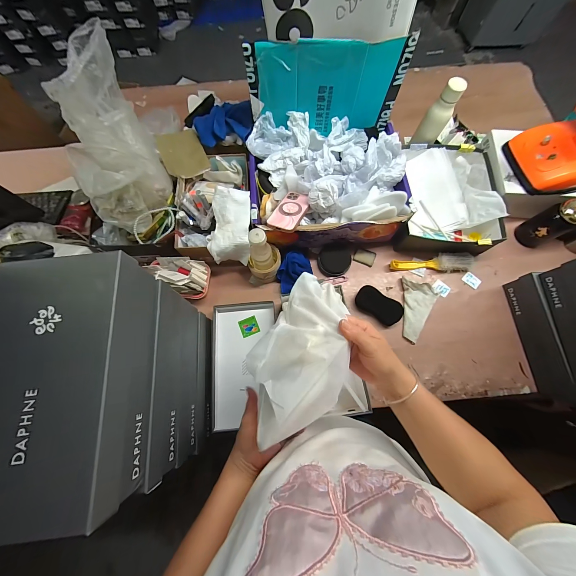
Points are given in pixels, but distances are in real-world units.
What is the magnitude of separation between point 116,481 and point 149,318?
19.7 centimetres

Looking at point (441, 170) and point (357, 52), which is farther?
point (441, 170)

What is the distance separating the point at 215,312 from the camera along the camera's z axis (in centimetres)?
65.6

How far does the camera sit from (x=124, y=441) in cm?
28.9

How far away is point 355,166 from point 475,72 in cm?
81.0

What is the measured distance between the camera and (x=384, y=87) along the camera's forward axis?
1.887 ft

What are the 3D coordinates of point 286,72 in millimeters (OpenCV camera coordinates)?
(-4, -480, 546)

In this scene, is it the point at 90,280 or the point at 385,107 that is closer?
the point at 90,280

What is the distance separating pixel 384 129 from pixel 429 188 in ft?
0.716

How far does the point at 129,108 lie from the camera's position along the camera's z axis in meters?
0.569

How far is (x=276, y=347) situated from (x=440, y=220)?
2.182 feet

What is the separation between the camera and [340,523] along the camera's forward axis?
23.0 cm

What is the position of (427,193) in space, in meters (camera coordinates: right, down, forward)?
(0.419, -0.282, 0.734)

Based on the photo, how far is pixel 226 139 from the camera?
2.354 ft

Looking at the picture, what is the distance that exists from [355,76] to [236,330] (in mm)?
673

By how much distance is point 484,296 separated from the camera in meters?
0.682

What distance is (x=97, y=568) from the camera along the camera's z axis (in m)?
1.022

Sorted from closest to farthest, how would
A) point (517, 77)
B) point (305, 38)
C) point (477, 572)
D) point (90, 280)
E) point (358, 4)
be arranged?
point (477, 572)
point (90, 280)
point (358, 4)
point (305, 38)
point (517, 77)

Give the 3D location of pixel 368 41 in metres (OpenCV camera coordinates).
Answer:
(0.161, -0.491, 0.488)

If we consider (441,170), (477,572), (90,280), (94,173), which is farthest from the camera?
(441,170)

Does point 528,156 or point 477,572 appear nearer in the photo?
point 477,572

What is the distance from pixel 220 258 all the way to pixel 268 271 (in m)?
0.128

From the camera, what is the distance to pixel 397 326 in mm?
662
